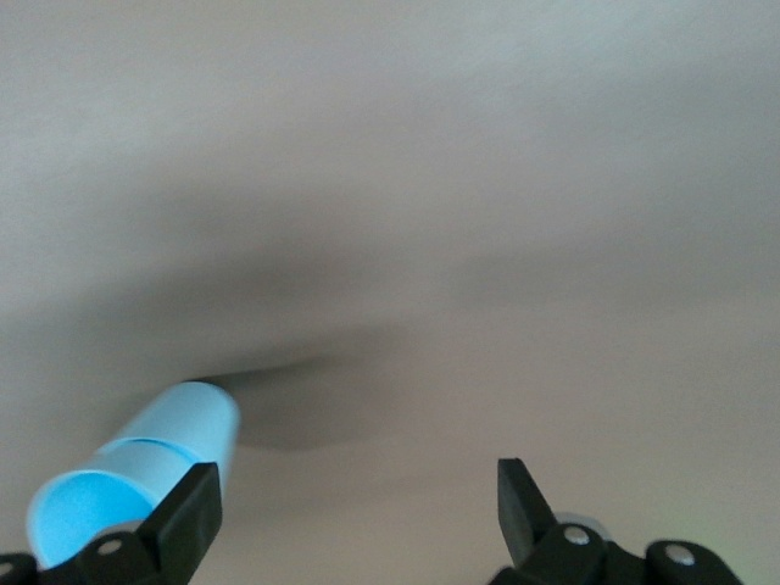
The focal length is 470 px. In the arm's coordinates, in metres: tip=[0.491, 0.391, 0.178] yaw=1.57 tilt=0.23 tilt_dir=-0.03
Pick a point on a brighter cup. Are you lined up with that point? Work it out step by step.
Brighter cup: pixel (188, 427)
Going straight down, the gripper lands at: (376, 292)
Offset right in the picture ~ -0.115 m
Offset up in the picture ~ -0.061 m
Picture right, in the arm's axes = (cos(yaw), sin(yaw)) = (cos(1.57), sin(1.57)) = (0.001, 1.000)
Picture up, in the arm's axes = (-sin(yaw), cos(yaw)) = (-1.000, 0.001)
Move = offset right * picture right + offset up * picture up = -0.115 * (0.001, 1.000) + (-0.061) * (-1.000, 0.001) = (0.061, -0.115) m
New position = tip + move = (0.491, 0.391) + (0.061, -0.115) = (0.552, 0.276) m
Distance to move = sqrt(0.061**2 + (-0.115)**2) = 0.130 m
Lined up (within 0.02 m)? 0.130 >= 0.02, so no
